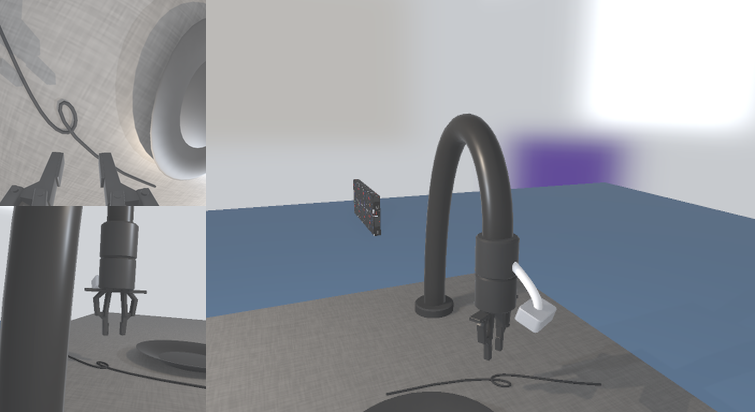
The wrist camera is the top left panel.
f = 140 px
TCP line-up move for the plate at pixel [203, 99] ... 16 centimeters to the right; 3 centimeters up.
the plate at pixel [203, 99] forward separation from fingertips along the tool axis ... 6 centimeters.
